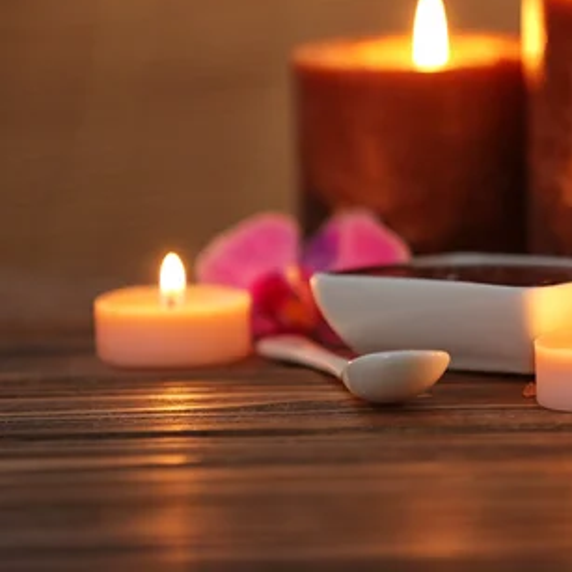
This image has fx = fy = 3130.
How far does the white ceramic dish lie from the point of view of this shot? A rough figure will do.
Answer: 31 inches
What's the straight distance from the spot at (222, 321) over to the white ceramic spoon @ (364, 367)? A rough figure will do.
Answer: 4 inches
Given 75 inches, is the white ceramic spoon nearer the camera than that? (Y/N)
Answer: Y
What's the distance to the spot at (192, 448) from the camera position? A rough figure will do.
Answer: 29 inches
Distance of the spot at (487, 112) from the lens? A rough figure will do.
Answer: 36 inches
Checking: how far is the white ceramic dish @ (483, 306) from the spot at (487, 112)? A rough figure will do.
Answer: 5 inches
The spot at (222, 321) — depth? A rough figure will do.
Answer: 33 inches
